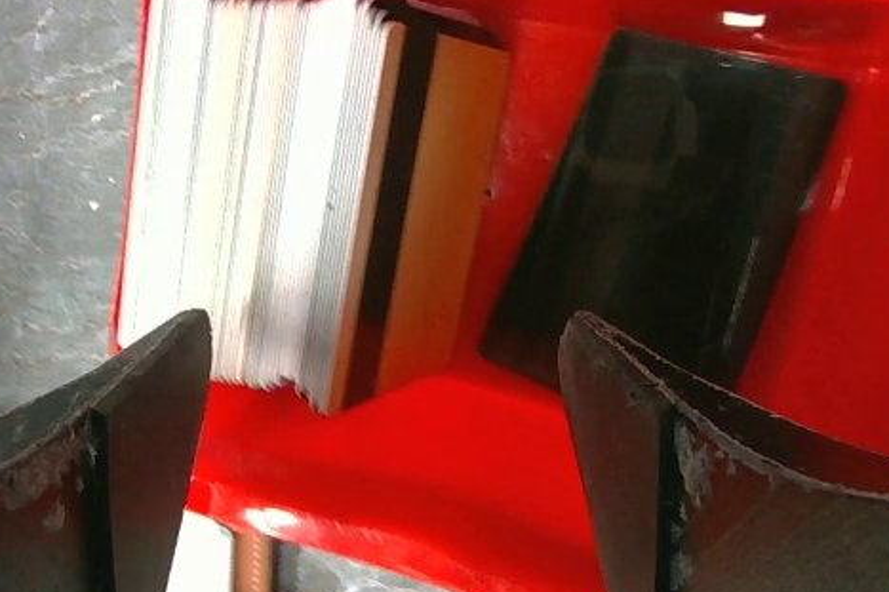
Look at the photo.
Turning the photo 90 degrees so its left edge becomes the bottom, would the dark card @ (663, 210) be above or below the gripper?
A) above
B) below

A

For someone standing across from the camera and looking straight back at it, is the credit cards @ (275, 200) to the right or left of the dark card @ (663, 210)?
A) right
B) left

A

